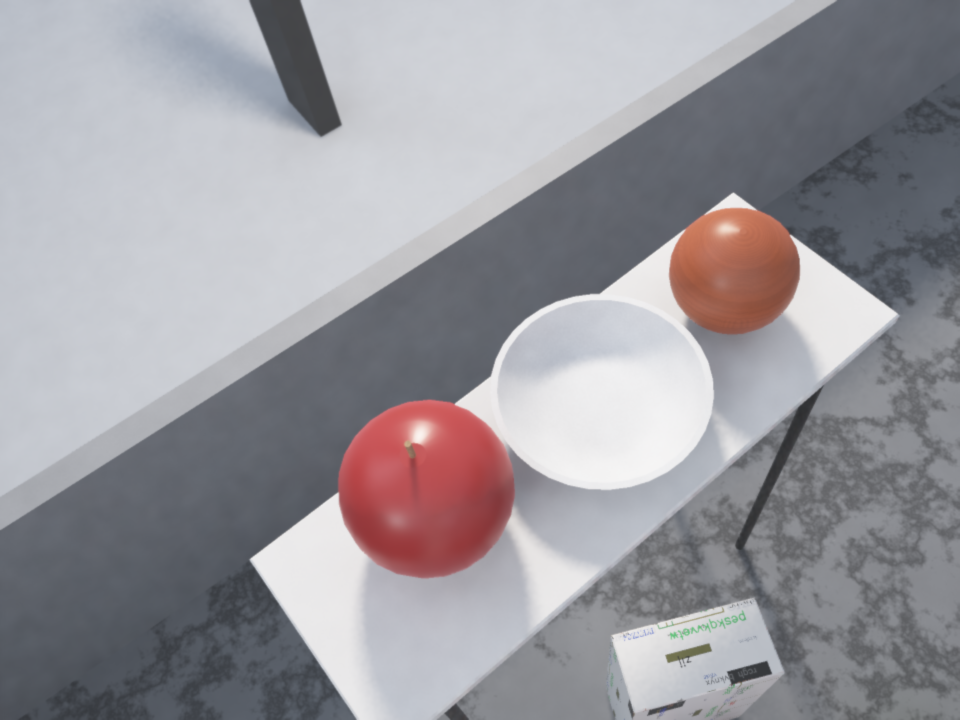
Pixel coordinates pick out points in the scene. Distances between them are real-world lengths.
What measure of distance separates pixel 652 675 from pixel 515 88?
1.77 metres

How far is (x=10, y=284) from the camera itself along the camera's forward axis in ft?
6.24

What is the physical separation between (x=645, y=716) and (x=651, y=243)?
1.285ft

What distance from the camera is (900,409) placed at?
2.300 feet

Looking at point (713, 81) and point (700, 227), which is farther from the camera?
point (713, 81)

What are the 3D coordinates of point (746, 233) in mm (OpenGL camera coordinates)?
(112, 53, -363)

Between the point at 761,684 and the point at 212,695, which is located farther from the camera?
the point at 212,695

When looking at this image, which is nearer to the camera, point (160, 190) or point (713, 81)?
point (713, 81)

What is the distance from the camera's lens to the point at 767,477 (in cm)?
54.1

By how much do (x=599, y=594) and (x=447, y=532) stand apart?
37.0 centimetres

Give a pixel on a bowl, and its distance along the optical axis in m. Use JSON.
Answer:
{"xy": [601, 391], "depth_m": 0.393}

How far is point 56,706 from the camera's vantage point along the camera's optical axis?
65.5 centimetres

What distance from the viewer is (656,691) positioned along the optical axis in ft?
1.51

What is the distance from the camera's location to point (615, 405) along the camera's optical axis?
38.9 cm

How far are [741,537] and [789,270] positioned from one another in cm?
32.5

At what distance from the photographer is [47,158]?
208.9 cm

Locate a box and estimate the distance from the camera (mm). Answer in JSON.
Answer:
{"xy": [693, 666], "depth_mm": 466}

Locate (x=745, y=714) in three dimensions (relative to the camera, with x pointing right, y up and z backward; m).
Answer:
(0.184, -0.246, -0.601)

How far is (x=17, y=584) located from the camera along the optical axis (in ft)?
1.76
